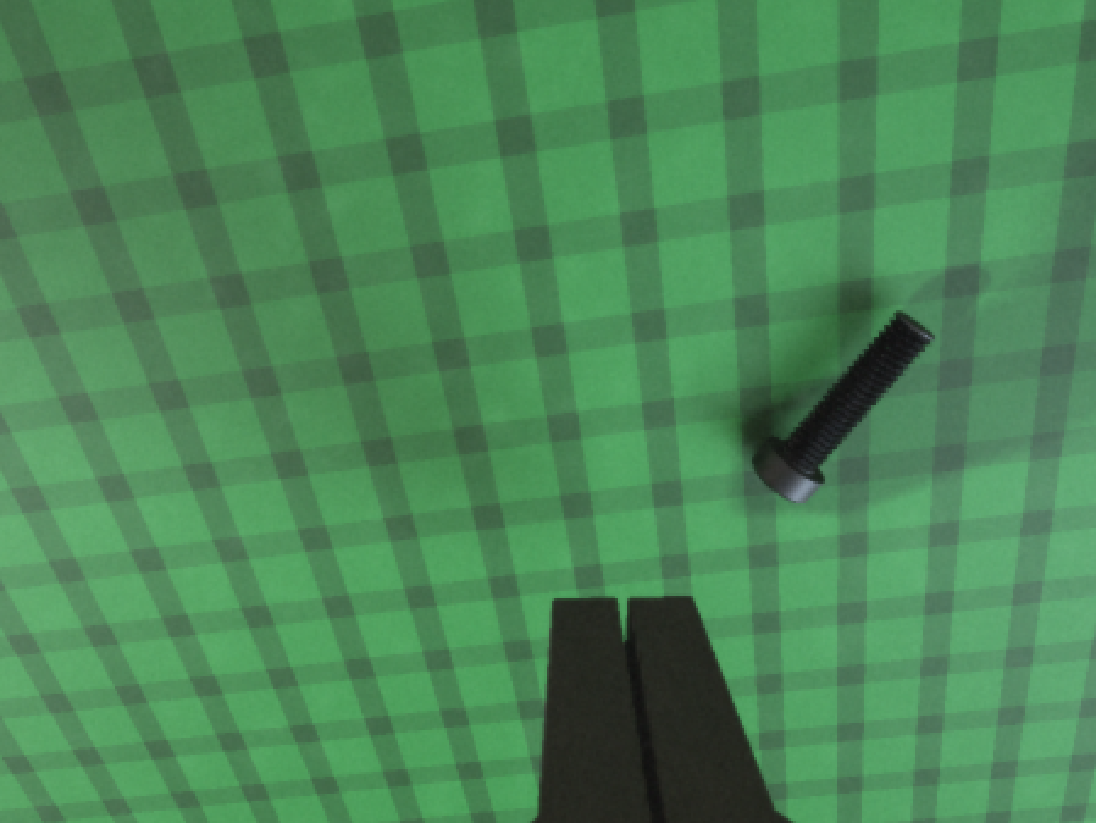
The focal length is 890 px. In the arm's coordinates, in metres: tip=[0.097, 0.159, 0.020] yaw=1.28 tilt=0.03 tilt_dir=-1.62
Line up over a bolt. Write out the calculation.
Bolt: at (840, 411)
Going straight down, the gripper lands at: (610, 548)
Offset right in the picture ~ 0.024 m
Offset up in the picture ~ 0.022 m
Picture right, in the arm's axes = (cos(yaw), sin(yaw)) = (cos(1.28), sin(1.28)) = (0.287, 0.958)
Picture up, in the arm's axes = (-sin(yaw), cos(yaw)) = (-0.958, 0.287)
Move = offset right * picture right + offset up * picture up = 0.024 * (0.287, 0.958) + 0.022 * (-0.958, 0.287) = (-0.014, 0.029) m
Goal = tip + move = (0.097, 0.159) + (-0.014, 0.029) = (0.083, 0.188) m
Distance to move = sqrt((-0.014)**2 + 0.029**2) = 0.032 m
Already lined up (within 0.02 m)? 0.032 >= 0.02, so no
